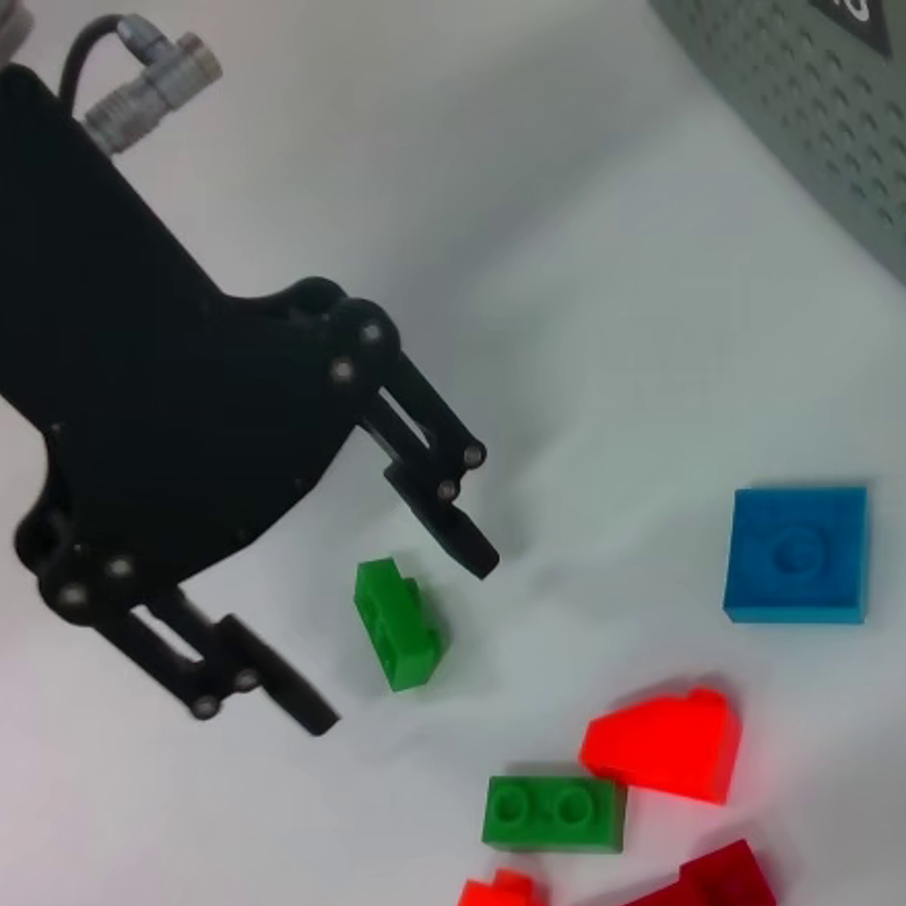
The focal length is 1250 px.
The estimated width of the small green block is 1.6 cm.
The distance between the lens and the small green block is 31.8 cm.
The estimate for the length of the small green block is 3.5 cm.
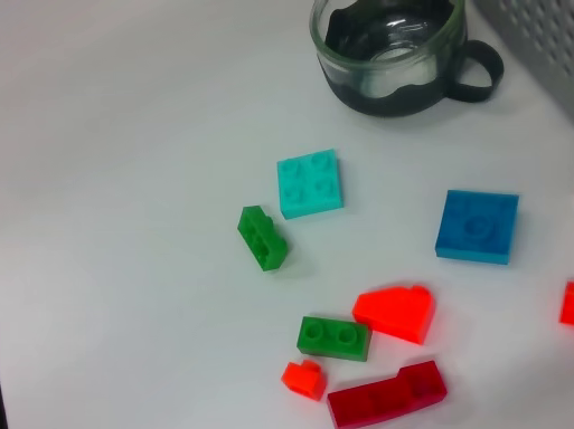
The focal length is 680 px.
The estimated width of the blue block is 3.2 cm.
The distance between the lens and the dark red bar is 28.8 cm.
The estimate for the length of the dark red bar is 5.0 cm.
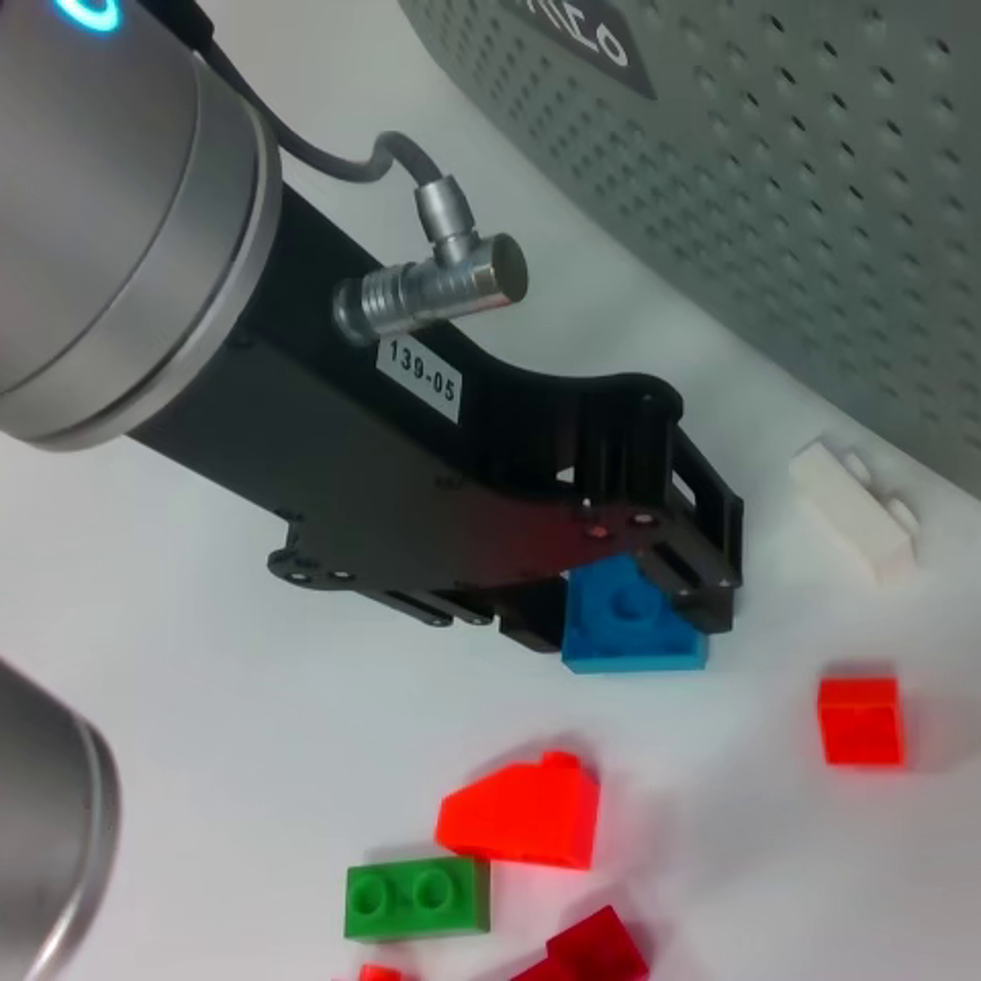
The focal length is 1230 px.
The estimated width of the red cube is 1.6 cm.
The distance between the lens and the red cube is 25.5 cm.
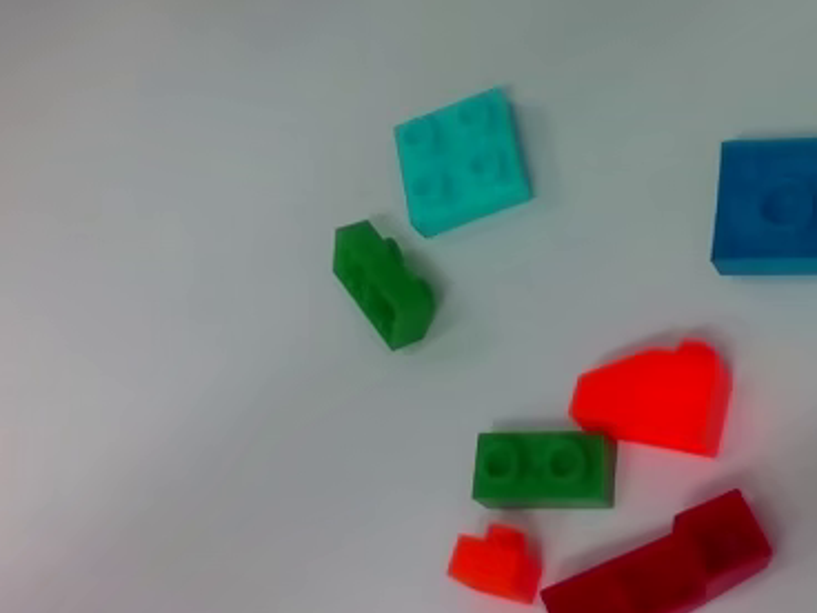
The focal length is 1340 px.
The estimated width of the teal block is 3.3 cm.
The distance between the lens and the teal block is 35.2 cm.
